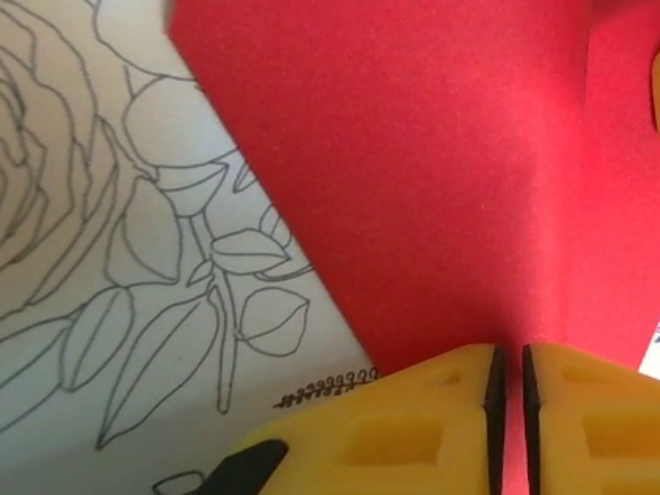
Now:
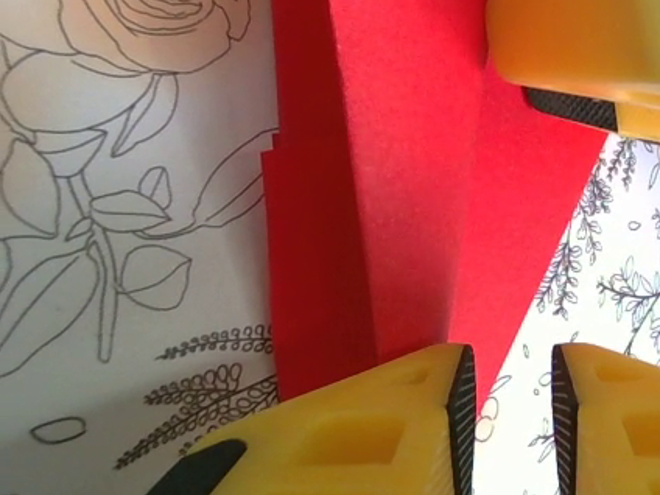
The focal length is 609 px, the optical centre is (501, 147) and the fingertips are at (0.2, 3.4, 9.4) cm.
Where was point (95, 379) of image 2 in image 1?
[213, 430]
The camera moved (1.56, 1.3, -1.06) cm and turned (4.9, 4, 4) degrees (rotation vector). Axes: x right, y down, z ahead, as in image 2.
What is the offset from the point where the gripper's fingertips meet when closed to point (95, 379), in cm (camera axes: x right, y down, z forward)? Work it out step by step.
Match in image 1: (213, 430)
Lens distortion: small
With the camera's turn undone = (213, 430) rotated by (-4.9, -4, -4) degrees = (168, 531)
Parallax in y = 531 − 379 = 152 px
Pixels from centre = 531 − 147 = 384 px
Depth = (focal length × move down − pixels from centre × move ahead) ÷ parallax = (609 × 1.3 − 384 × (-1.06)) ÷ 152 = (791.7 − (-407.04)) ÷ 152 = 1198.74 ÷ 152 = 7.9 cm
Right of the camera = (x − centre x) × depth ÷ focal length = (95 − 501) × 7.9 ÷ 609 = -5.3 cm
Down from the camera = (y − centre y) × depth ÷ focal length = (379 − 147) × 7.9 ÷ 609 = 3.0 cm
Offset = (right, down, depth) − fingertips = (-5.3, 3.0, 7.9) − (0.2, 3.4, 9.4) = (-5.5, -0.4, -1.5) cm
Between the fingers? no
